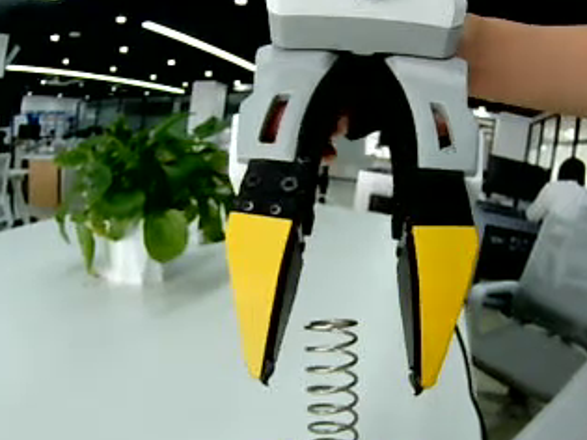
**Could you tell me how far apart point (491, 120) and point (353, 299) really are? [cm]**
Just about 601.8 cm.

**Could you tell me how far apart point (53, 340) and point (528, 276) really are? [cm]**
Just about 157.4 cm.

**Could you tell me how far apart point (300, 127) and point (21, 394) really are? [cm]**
Just about 40.8 cm.

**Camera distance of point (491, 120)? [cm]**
I'd estimate 561.2 cm.

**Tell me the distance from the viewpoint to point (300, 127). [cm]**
Somewhere near 13.6 cm.

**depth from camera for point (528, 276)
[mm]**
The camera is 1375 mm from point (528, 276).

